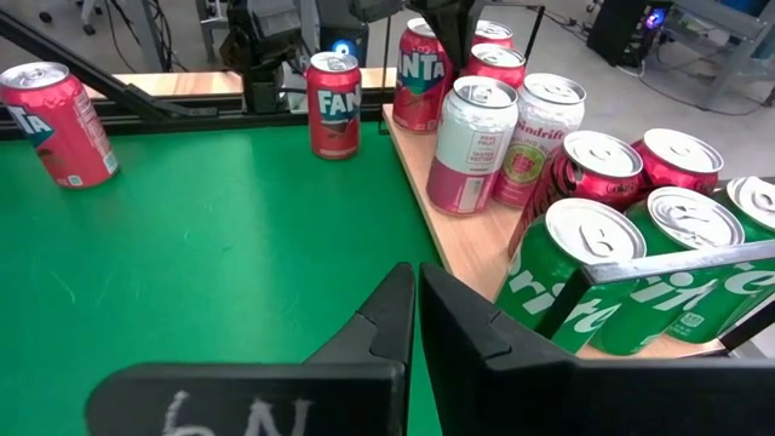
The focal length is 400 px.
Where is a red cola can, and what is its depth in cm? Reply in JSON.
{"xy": [332, 73], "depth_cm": 43.9}
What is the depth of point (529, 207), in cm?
31.5
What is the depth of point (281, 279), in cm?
37.5
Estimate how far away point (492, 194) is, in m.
0.409
